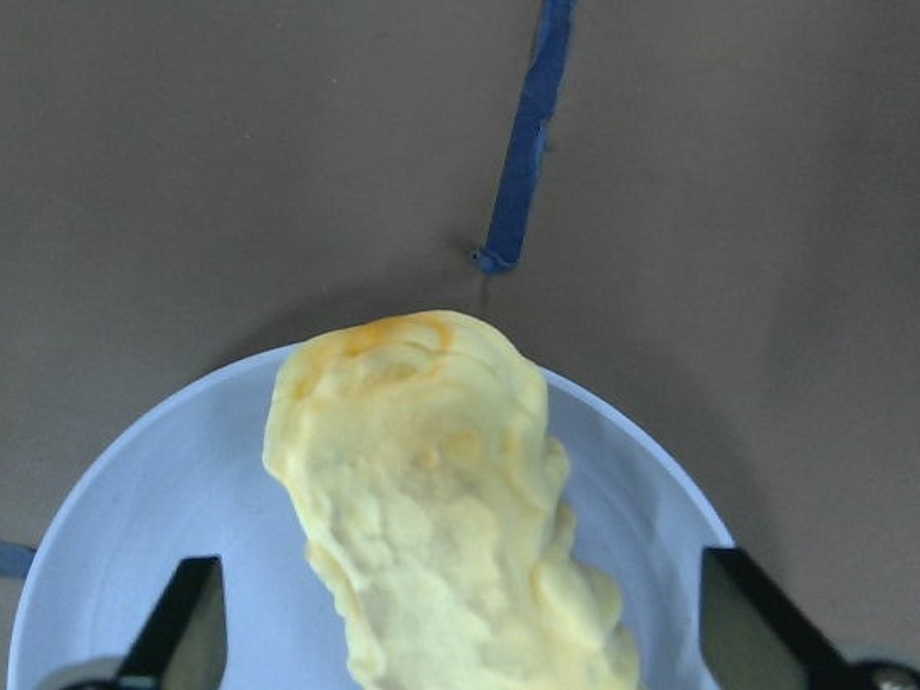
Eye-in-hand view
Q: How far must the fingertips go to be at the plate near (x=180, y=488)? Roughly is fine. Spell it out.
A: Four inches.
